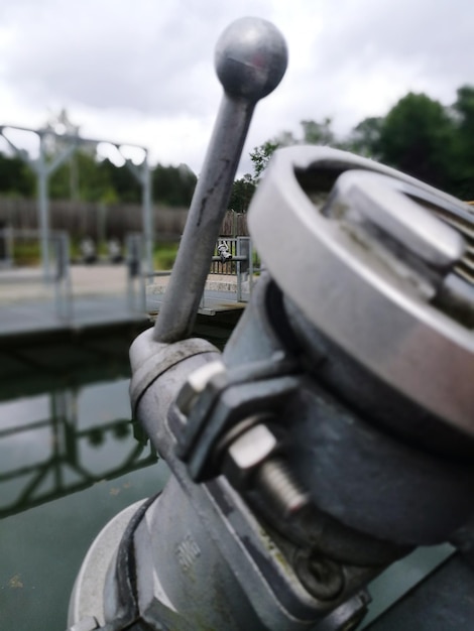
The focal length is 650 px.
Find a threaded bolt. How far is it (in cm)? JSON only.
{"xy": [280, 486], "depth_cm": 19.6}
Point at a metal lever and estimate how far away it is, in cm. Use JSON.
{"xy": [211, 196], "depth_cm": 26.4}
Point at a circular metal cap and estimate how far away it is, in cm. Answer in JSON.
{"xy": [250, 58], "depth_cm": 23.4}
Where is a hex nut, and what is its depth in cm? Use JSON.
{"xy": [248, 455], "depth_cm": 19.0}
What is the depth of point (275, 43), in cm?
23.5
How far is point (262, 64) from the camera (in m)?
0.235
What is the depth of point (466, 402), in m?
0.168
